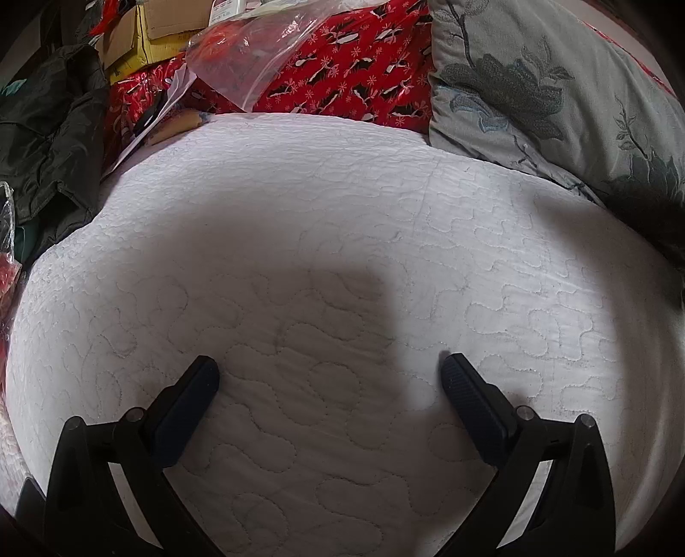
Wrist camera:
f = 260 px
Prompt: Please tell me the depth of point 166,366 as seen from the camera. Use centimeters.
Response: 10.0 cm.

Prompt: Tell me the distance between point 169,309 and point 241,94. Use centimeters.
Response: 41.9 cm.

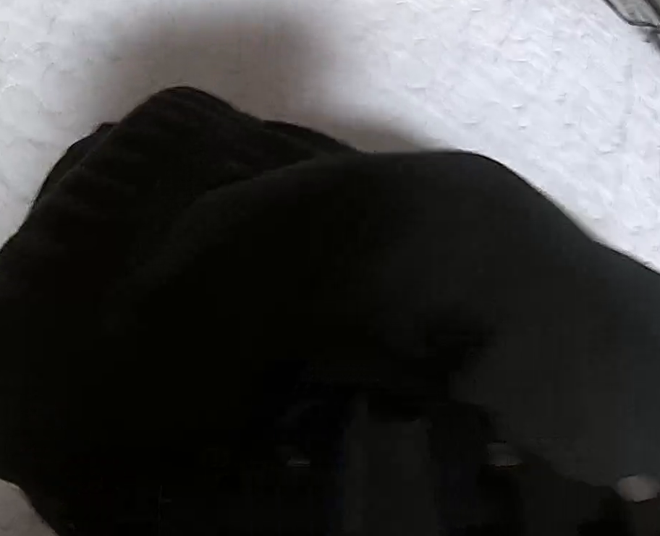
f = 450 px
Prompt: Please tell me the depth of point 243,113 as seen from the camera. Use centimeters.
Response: 13.4 cm.

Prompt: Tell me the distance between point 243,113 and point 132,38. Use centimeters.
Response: 5.3 cm.

